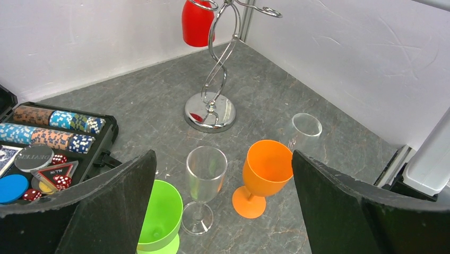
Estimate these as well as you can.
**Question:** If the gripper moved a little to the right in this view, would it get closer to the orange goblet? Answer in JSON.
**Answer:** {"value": "yes"}

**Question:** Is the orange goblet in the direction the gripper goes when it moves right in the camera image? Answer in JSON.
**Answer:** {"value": "yes"}

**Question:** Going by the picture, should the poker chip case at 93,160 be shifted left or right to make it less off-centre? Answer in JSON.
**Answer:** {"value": "right"}

